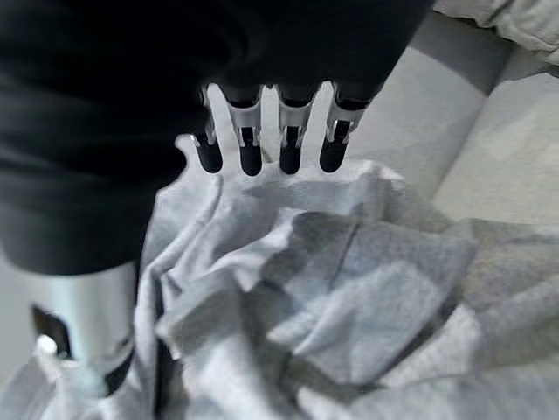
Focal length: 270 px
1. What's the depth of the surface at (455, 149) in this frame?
0.403 metres.
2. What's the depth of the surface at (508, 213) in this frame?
0.287 metres.
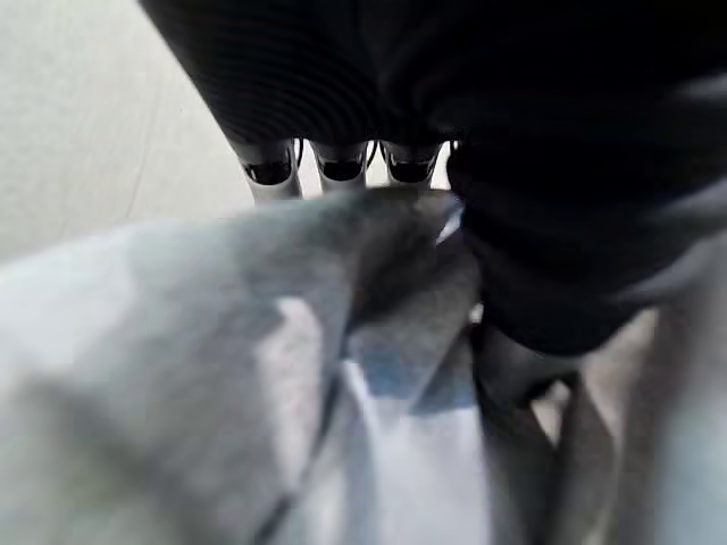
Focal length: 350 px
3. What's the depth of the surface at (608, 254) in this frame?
0.061 metres.
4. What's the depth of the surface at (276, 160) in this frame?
0.099 metres.
